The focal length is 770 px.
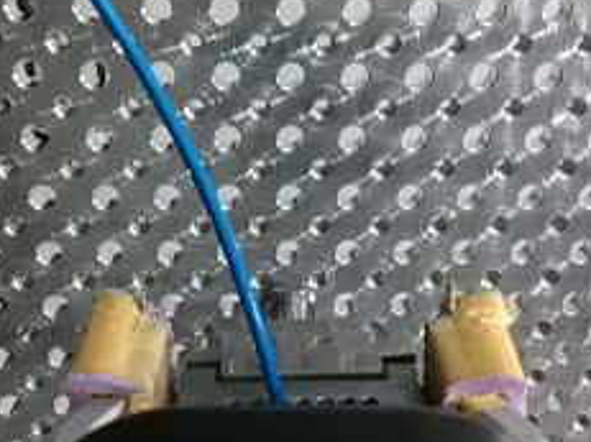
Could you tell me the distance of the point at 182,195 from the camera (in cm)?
24.8

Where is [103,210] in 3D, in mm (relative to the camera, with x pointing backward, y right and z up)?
(-249, -62, 3)

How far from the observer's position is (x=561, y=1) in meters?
0.230

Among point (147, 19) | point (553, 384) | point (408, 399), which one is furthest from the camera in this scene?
point (553, 384)

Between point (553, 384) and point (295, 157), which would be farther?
point (553, 384)

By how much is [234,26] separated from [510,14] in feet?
0.271

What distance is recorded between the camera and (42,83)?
23.2cm

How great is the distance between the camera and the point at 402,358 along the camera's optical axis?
0.134 metres

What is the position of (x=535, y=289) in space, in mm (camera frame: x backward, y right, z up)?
(-266, 83, -24)

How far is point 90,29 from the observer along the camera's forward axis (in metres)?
0.227

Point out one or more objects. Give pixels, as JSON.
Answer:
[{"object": "thin blue cable", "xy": [180, 139]}]

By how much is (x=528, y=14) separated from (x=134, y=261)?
14.7 cm

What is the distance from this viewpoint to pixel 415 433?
8.7 centimetres

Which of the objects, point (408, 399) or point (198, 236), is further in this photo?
point (198, 236)

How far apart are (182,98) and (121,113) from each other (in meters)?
0.020

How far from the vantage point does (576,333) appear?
10.78 inches

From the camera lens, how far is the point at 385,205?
252 millimetres

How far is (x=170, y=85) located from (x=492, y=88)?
0.099 metres
